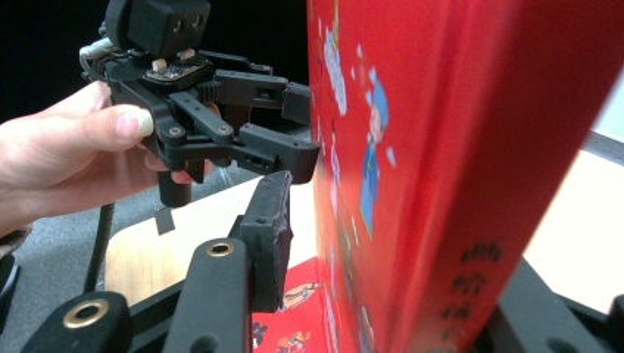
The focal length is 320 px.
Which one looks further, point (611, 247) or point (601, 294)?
point (611, 247)

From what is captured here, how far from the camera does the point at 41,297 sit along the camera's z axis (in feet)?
3.495

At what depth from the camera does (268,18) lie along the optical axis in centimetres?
123.2

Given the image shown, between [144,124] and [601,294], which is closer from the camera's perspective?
[144,124]

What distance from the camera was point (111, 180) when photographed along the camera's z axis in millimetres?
244

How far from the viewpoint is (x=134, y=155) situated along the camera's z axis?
245mm

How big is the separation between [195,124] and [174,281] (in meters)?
0.233

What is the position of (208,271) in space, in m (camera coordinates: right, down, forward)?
(-0.021, 0.019, 0.064)

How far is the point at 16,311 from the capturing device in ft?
3.402

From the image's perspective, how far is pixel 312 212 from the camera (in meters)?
0.396

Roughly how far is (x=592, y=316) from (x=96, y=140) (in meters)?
0.205

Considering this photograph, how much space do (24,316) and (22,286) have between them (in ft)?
0.509

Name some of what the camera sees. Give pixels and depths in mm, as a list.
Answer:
- printed cover [440,147]: 37 mm

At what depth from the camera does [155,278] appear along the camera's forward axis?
1.125ft

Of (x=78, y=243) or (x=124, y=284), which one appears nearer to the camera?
(x=124, y=284)

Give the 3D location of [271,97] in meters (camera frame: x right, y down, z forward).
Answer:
(-0.027, -0.055, 0.223)

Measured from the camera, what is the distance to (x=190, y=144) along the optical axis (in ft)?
0.511

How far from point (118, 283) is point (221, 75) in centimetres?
27.1
